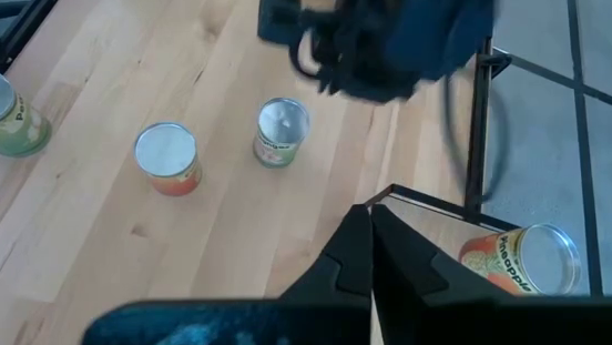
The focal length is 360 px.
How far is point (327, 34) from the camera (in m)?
0.317
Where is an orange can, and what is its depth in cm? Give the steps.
Pixel: (166, 145)
Edges: (139, 166), (196, 153)
Size in pixels = sqrt((196 - 139)**2 + (166 - 153)**2) = 58 px
Actual size ~ 6.4 cm
Depth = focal length * actual size / size in pixels = 360 * 6.4 / 58 = 39.7 cm
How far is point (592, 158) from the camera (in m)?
1.902
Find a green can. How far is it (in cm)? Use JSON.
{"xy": [13, 127], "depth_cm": 40.8}
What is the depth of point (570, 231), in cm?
170.5
